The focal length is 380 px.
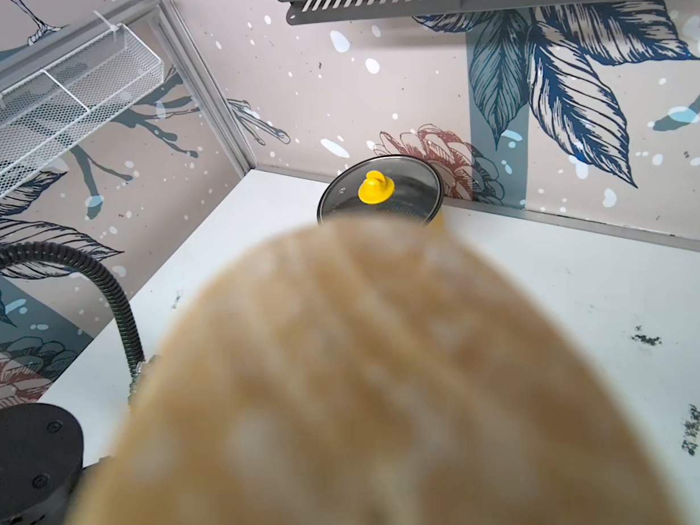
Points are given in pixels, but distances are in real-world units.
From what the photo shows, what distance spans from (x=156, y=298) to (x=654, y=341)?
756 millimetres

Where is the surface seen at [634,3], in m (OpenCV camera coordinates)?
(0.294, -0.250, 0.372)

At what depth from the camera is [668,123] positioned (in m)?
0.429

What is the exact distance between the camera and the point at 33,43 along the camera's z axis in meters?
0.596

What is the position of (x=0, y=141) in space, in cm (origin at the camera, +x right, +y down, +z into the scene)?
(-49.4, -16.1, 56.8)

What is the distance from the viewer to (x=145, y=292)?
0.739 meters

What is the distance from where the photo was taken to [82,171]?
0.688m

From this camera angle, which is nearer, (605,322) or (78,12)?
(605,322)

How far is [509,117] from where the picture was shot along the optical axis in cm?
52.8

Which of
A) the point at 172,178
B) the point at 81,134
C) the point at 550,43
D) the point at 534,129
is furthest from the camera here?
the point at 172,178

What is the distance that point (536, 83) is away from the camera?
479 millimetres

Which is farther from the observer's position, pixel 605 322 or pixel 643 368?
pixel 605 322

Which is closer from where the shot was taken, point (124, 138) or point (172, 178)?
point (124, 138)

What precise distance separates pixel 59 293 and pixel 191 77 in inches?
17.68

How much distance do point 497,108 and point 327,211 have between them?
0.278 meters

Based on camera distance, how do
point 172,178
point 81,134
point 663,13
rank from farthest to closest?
point 172,178, point 81,134, point 663,13

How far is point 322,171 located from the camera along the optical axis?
2.720 feet

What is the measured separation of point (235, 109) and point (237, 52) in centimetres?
14.0

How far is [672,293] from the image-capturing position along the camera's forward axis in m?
0.447

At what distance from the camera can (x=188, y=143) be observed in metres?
0.828

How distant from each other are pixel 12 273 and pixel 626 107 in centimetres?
91.8

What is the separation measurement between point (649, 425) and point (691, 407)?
47mm

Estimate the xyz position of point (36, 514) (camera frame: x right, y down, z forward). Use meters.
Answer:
(-0.153, 0.115, 0.202)
